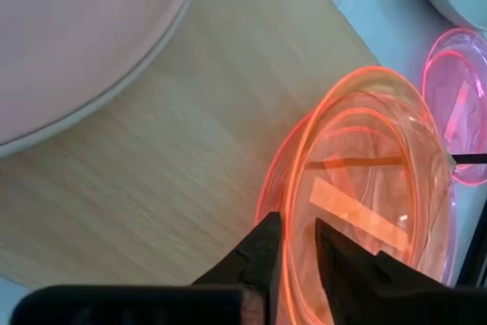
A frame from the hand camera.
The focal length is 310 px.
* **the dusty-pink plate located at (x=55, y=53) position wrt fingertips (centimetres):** left by 8.4, up by 5.8, forward by 1.9
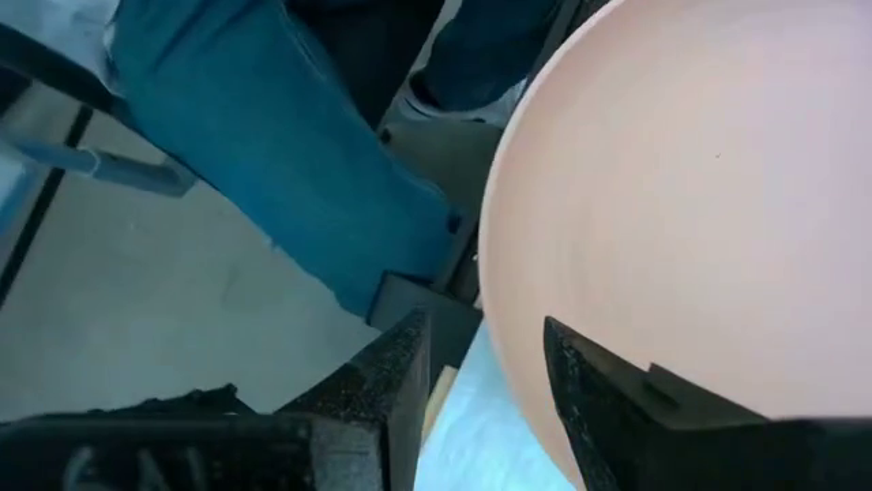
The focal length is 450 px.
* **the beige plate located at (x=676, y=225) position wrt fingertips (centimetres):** right by 7.0, up by 1.1, forward by 4.7
